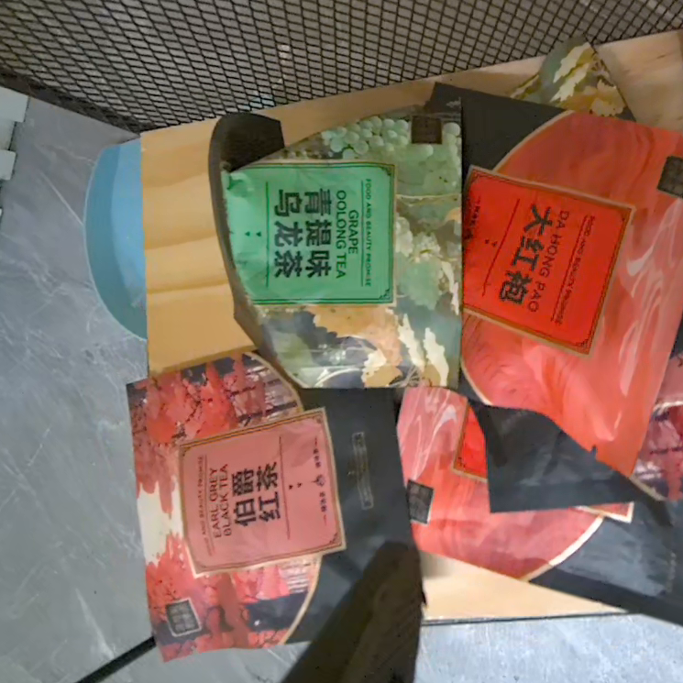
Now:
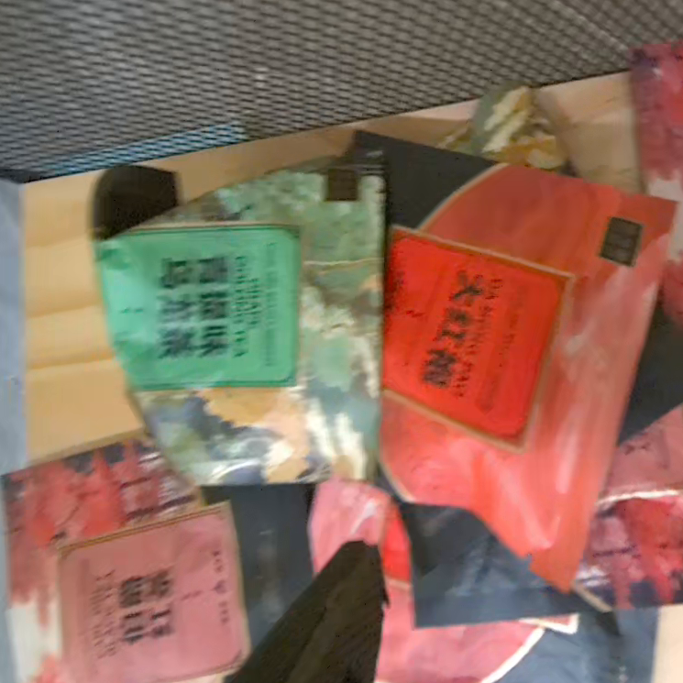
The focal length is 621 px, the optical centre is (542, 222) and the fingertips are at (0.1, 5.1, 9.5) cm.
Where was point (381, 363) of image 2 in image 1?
[462, 285]
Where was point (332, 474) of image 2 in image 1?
[420, 381]
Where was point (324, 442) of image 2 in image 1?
[413, 352]
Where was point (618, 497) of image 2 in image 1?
[671, 403]
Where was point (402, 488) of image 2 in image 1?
[481, 393]
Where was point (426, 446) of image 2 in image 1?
[503, 355]
